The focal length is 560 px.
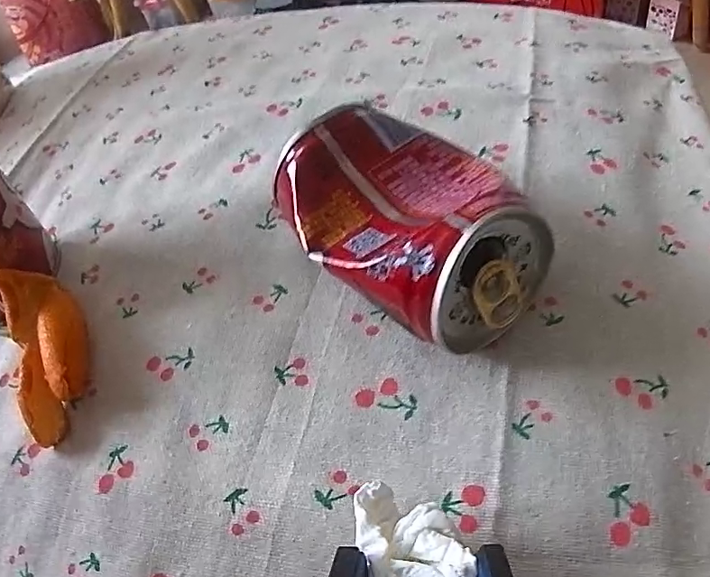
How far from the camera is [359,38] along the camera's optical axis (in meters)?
0.319

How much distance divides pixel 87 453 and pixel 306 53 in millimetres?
252

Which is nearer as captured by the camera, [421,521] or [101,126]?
[421,521]

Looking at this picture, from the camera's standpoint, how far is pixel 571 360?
0.523 feet

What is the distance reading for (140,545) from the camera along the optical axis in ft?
0.474

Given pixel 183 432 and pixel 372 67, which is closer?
pixel 183 432

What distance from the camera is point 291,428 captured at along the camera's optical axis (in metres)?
0.161

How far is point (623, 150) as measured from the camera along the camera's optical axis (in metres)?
0.225

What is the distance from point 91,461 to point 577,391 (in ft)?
0.520

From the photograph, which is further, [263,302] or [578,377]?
[263,302]

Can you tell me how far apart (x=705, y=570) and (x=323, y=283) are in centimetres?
15.3

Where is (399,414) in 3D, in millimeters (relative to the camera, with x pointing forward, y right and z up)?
(158, 13, -36)

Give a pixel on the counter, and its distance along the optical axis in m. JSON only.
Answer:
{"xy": [238, 57], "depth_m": 0.331}

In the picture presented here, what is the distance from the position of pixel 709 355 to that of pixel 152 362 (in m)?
0.192

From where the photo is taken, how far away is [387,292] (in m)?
0.150

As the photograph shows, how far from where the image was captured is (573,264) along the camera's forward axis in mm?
183

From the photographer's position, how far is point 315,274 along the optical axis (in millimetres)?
199

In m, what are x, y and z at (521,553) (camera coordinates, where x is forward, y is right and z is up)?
(0.125, 0.042, -0.067)
